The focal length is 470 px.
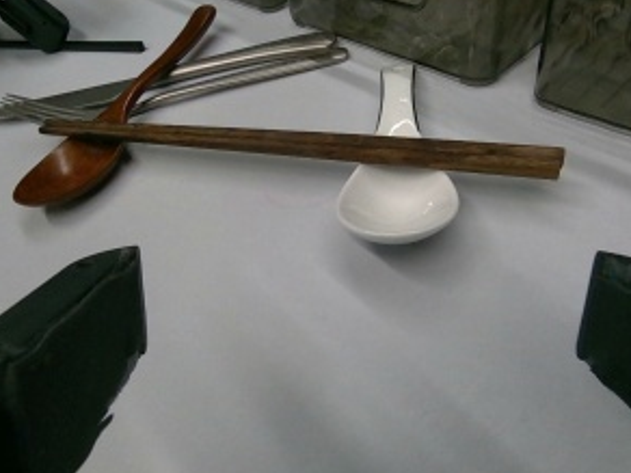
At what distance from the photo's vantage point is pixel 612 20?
16.6 centimetres

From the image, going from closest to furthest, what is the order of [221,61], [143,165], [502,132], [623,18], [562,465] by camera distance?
[562,465] → [623,18] → [502,132] → [143,165] → [221,61]

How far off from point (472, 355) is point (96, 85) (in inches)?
11.13

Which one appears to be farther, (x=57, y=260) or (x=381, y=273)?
(x=57, y=260)

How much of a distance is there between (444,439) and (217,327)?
8.1 centimetres

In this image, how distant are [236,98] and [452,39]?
115 mm

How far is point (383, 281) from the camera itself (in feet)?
0.530

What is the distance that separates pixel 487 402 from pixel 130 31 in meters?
0.351

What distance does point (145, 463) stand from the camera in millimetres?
138

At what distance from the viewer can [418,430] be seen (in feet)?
0.421

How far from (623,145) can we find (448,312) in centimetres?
10.2

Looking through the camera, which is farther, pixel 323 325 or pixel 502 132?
pixel 502 132

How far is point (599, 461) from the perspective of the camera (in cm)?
11.5

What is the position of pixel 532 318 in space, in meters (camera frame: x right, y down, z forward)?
(0.066, 0.025, 0.143)

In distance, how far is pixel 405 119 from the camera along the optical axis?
19.7 centimetres

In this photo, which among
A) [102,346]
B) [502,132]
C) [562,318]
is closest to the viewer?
[102,346]

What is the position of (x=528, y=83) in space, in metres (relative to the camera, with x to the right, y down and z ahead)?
(0.099, -0.072, 0.217)

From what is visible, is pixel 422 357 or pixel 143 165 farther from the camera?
pixel 143 165

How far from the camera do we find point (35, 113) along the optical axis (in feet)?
0.919

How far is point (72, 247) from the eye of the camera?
0.204 metres

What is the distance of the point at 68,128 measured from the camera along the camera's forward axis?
0.239 m

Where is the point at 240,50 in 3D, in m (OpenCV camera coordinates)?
(-0.045, -0.111, 0.279)

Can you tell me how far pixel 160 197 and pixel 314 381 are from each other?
0.117 metres
